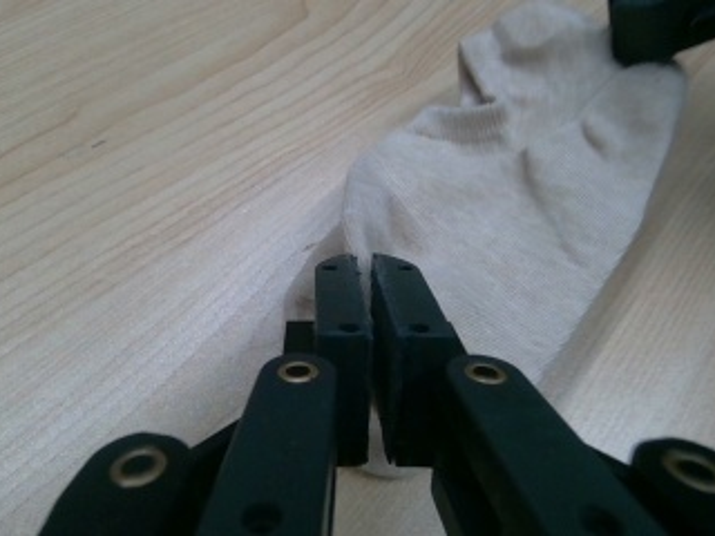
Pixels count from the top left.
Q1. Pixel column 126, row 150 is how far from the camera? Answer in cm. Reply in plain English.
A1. It's roughly 18.6 cm from the lens.

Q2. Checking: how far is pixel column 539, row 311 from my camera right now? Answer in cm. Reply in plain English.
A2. Around 14.5 cm.

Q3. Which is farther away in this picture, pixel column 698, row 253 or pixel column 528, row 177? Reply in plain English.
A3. Looks like pixel column 698, row 253.

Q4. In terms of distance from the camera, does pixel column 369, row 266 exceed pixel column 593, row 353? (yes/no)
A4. no

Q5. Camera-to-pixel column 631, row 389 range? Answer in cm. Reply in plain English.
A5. About 16.6 cm.

